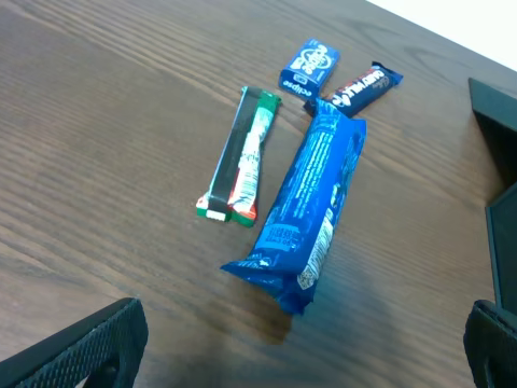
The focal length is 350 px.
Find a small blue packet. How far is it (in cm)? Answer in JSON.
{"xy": [304, 75], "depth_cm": 32.8}
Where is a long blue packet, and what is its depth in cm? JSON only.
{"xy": [280, 267], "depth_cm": 18.8}
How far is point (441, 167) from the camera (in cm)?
34.6
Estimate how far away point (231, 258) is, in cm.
22.4
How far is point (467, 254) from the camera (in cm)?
28.8
